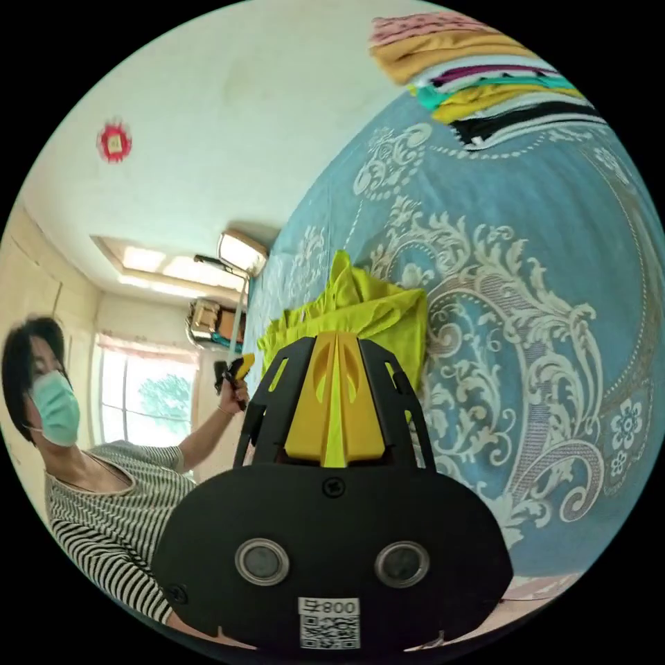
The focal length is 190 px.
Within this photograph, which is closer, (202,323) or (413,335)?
(413,335)

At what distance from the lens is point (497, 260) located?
185 millimetres

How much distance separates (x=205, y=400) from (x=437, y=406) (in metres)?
4.996

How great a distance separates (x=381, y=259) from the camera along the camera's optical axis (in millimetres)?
378

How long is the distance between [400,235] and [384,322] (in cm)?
18.8

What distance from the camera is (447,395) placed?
0.221 meters

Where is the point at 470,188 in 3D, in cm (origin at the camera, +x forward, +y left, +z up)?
(21.3, -22.3, 24.5)

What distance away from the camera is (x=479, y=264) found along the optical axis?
207 mm

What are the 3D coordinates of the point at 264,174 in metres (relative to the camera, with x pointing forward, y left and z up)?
(0.843, 0.407, 0.940)

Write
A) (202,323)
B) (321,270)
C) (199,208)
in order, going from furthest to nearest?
(202,323) → (199,208) → (321,270)

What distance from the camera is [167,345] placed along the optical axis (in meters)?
3.395

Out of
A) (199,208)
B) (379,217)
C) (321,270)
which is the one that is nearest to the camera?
(379,217)

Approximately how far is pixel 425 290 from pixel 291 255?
0.877 metres

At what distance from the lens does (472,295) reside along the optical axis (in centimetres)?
21.4

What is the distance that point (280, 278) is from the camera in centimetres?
107.8

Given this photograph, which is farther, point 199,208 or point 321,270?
point 199,208

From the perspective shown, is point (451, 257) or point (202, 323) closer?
point (451, 257)

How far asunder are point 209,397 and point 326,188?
478.7cm

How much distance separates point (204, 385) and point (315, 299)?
4561mm

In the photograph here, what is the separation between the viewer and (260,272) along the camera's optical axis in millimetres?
1753

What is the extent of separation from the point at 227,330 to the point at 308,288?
3413mm

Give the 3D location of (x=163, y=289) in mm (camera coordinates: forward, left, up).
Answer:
(2611, 3063, 875)

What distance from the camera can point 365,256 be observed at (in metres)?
0.424
